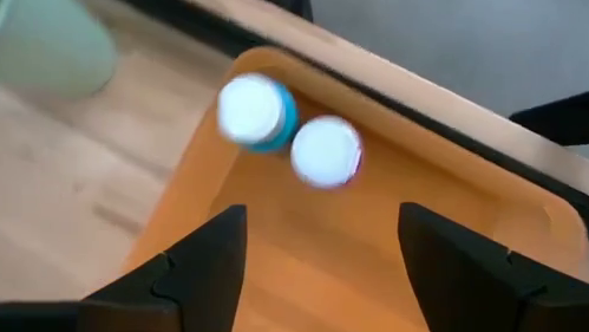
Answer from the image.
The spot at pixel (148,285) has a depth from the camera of 6.3cm.
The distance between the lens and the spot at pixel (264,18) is 25.4cm.
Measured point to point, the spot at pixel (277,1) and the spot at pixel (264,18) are 40.4cm apart.
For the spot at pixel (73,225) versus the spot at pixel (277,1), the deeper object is the spot at pixel (277,1).
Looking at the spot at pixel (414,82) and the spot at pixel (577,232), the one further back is the spot at pixel (414,82).
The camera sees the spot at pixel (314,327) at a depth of 25.1cm.
